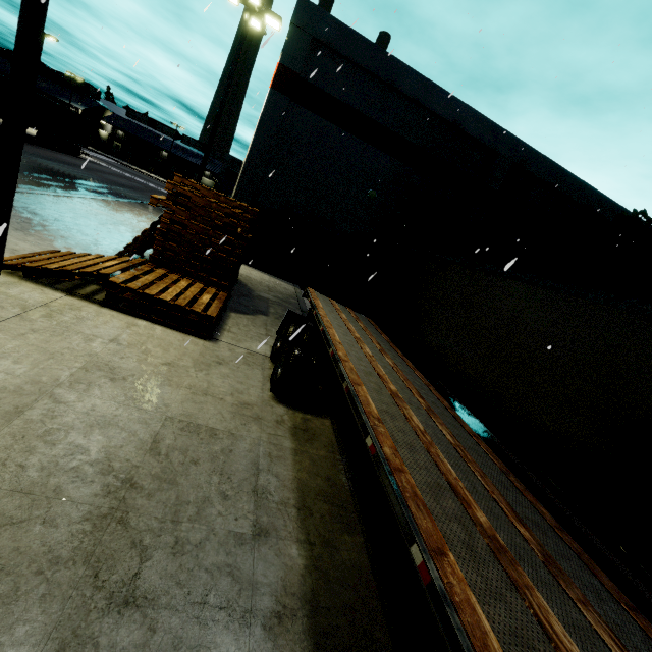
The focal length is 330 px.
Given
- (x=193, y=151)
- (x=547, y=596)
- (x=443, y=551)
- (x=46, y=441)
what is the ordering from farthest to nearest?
(x=193, y=151) > (x=46, y=441) > (x=547, y=596) > (x=443, y=551)

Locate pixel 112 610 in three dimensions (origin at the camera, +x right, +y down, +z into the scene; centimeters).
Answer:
(-144, 193, 221)

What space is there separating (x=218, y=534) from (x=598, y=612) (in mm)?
2926

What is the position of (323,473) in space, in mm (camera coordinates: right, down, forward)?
(-34, 1976, 4375)

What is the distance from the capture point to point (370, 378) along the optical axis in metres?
4.29

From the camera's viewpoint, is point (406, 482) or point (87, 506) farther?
point (87, 506)

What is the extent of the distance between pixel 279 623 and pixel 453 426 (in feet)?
9.38

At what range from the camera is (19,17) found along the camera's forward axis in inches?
159

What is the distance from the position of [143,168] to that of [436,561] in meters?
79.8

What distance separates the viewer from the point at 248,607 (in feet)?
8.39

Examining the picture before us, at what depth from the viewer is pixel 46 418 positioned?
3.37 metres

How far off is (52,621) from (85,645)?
0.26 meters

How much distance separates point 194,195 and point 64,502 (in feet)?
21.7

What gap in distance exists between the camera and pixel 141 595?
2.35 m

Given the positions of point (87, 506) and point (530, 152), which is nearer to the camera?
point (87, 506)

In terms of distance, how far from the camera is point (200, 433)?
4.09 metres

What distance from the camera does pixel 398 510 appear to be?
216cm

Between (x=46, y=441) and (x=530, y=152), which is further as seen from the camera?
(x=530, y=152)

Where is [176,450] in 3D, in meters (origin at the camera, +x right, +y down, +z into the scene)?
(-1.69, 1.41, 3.69)

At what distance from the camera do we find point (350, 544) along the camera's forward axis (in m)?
3.51

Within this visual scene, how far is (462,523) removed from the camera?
2332 mm

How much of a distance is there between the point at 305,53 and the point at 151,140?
70.2 metres

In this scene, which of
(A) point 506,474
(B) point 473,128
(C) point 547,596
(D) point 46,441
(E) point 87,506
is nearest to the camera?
(C) point 547,596
